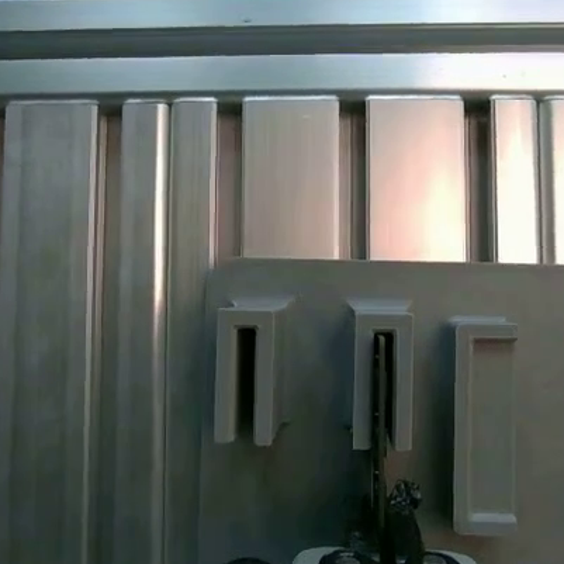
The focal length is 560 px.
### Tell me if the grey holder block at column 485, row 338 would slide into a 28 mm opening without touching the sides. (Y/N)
Y

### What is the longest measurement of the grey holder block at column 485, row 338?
about 60 mm

